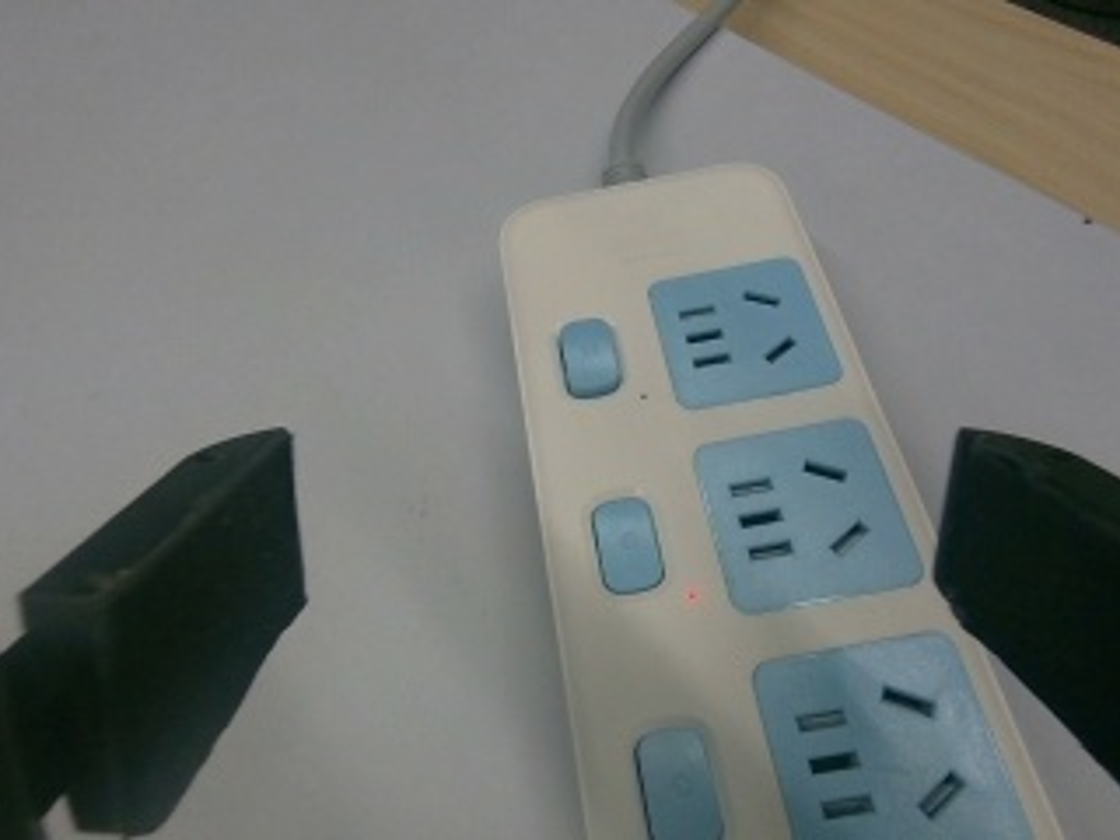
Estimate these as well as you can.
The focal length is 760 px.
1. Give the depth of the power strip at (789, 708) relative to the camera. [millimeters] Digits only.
123
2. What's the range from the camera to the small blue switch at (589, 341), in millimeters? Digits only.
163
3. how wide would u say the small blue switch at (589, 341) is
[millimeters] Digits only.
12
